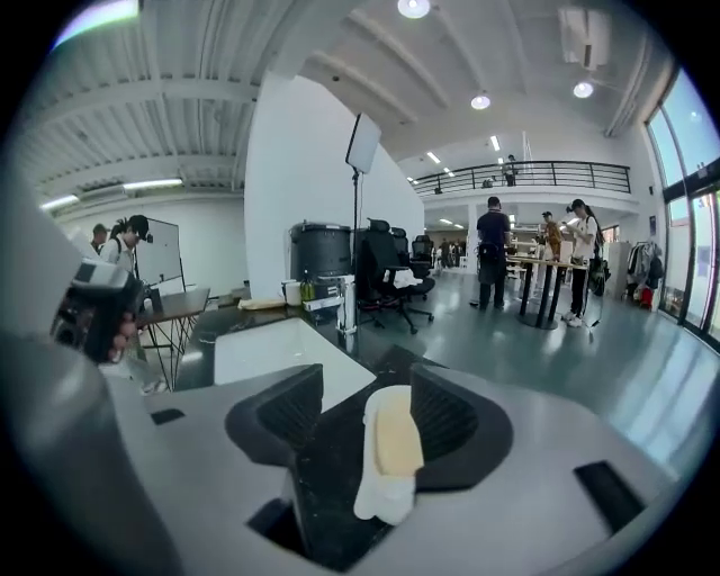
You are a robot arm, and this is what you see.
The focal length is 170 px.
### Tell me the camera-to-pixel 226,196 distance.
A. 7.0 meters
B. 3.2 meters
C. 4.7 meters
B.

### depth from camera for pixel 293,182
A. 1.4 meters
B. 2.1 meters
A.

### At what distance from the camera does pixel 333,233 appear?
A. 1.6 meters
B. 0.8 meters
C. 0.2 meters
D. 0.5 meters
A.

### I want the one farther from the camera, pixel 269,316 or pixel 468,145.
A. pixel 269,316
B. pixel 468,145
B.

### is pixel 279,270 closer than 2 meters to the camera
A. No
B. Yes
B.

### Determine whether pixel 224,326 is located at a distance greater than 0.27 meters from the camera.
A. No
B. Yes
B.

